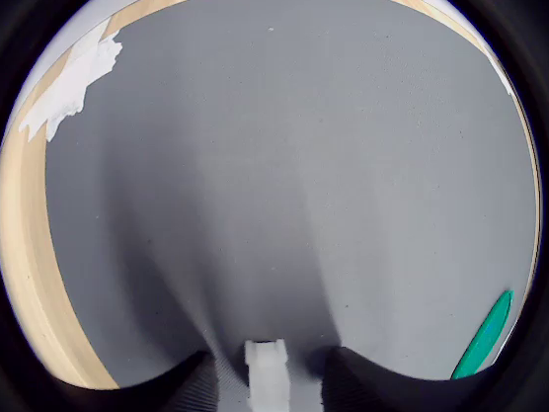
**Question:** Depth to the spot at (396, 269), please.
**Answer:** 8.0 cm

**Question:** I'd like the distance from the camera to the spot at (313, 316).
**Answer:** 7.8 cm

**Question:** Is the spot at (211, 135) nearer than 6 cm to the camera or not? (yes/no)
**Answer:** no

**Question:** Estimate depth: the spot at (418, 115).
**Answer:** 8.2 cm

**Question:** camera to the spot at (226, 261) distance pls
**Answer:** 7.6 cm

